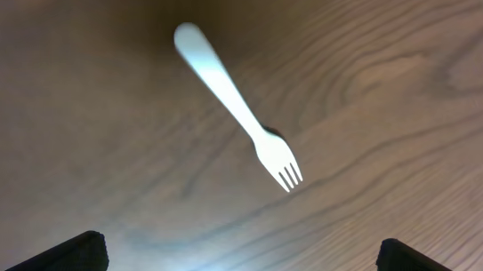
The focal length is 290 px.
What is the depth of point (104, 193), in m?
0.224
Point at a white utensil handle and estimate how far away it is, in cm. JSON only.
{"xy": [193, 46], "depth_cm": 23.1}
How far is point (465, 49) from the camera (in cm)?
28.5
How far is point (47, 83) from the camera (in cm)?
21.2
